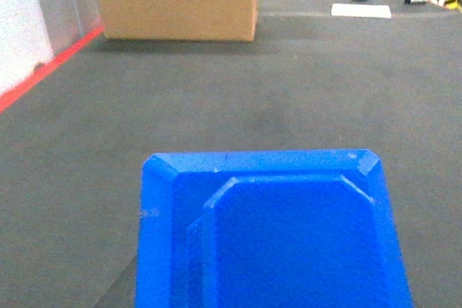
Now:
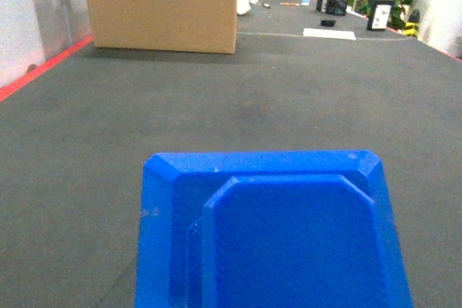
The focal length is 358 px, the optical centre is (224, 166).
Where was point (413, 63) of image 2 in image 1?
[457, 45]
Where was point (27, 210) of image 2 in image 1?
[14, 253]
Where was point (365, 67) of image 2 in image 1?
[400, 53]
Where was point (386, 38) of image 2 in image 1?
[426, 13]
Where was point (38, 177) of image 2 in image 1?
[30, 209]
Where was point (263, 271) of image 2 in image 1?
moved
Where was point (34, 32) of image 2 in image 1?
[39, 28]
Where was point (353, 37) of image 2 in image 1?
[388, 14]
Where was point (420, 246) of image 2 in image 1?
out of view
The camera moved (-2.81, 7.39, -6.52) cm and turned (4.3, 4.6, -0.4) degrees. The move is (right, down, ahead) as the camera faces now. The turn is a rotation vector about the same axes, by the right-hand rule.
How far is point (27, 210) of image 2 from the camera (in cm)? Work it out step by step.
Match in image 1: (14, 253)
Lens distortion: small
With the camera's turn undone = (14, 253) rotated by (-4.3, -4.6, 0.4) degrees = (-33, 286)
Shift in y = 286 - 210 = 76 px
Pixels from centre = 286 - 166 = 120 px
Depth = (focal length × move down - pixels from centre × move ahead) / shift = (358 × 7.39 - 120 × (-6.52)) / 76 = (2645.62 - (-782.4)) / 76 = 3428.02 / 76 = 45.1 cm
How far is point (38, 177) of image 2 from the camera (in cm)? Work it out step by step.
Match in image 1: (30, 209)
Lens distortion: small
With the camera's turn undone = (30, 209) rotated by (-4.3, -4.6, 0.4) degrees = (-12, 238)
Shift in y = 238 - 177 = 61 px
Pixels from centre = 238 - 166 = 72 px
Depth = (focal length × move down - pixels from centre × move ahead) / shift = (358 × 7.39 - 72 × (-6.52)) / 61 = (2645.62 - (-469.44)) / 61 = 3115.06 / 61 = 51.1 cm
